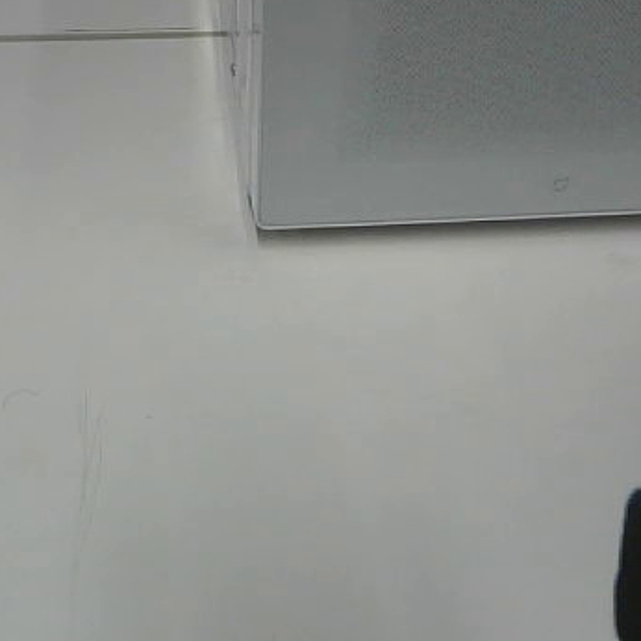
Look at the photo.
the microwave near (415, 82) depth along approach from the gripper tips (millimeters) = 387
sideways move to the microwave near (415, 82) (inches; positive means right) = 3.5
